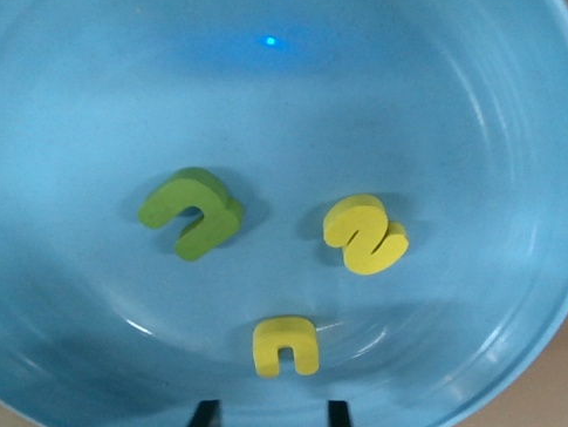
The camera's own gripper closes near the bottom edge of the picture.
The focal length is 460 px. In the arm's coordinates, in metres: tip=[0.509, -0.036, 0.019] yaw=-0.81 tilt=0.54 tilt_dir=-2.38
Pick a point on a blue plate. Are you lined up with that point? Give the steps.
Blue plate: pixel (41, 108)
Where the gripper would land: (273, 397)
Gap right in the image ≈ -0.054 m
Gap up in the image ≈ 0.110 m
Image right, in the arm's axes = (cos(yaw), sin(yaw)) = (cos(-0.81), sin(-0.81)) = (0.689, -0.724)
Image up, in the arm's axes = (-sin(yaw), cos(yaw)) = (0.724, 0.689)
Move = gap right × image right + gap up × image up = -0.054 × (0.689, -0.724) + 0.110 × (0.724, 0.689) = (0.042, 0.115) m
Goal = tip + move = (0.509, -0.036) + (0.042, 0.115) = (0.551, 0.079) m
Distance to move = √(0.042² + 0.115²) = 0.122 m
Lined up (within 0.02 m)? 0.122 ≥ 0.02, so no
